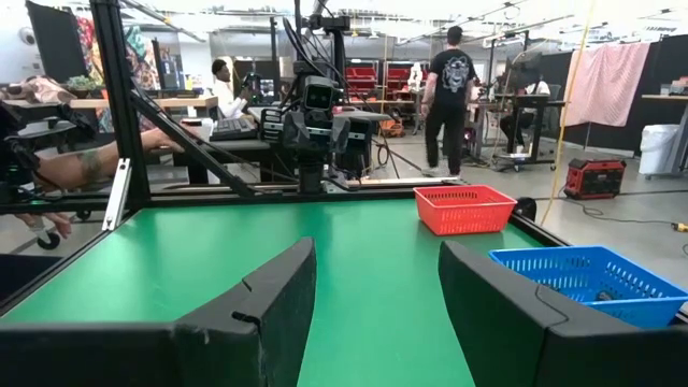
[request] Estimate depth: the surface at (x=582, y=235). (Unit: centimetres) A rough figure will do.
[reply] 232 centimetres
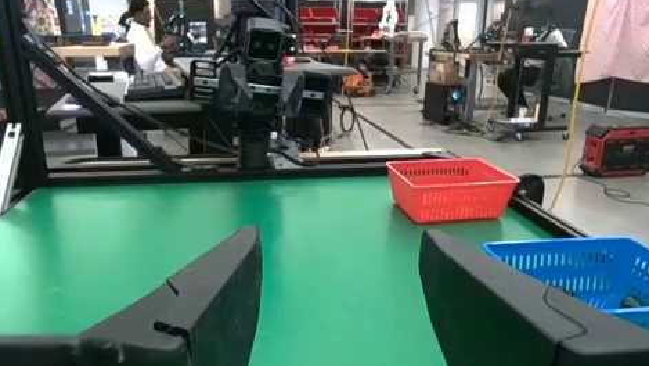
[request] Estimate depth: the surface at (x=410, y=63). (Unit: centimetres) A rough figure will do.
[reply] 481 centimetres
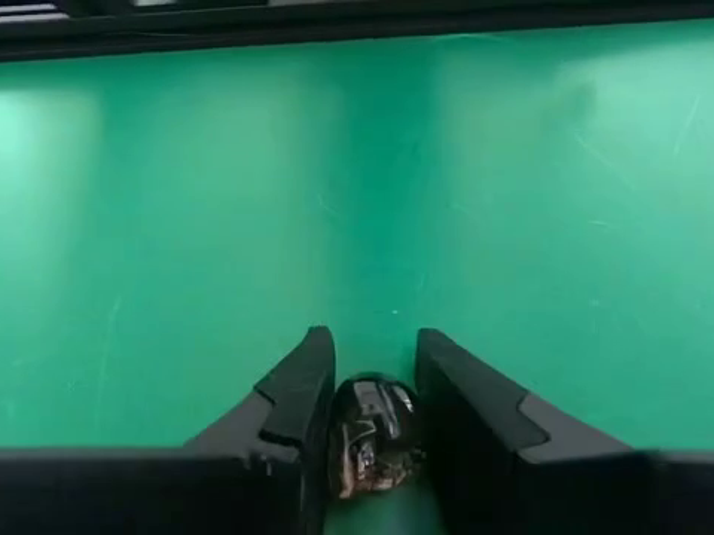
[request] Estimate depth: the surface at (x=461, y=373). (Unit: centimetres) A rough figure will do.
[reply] 8 centimetres
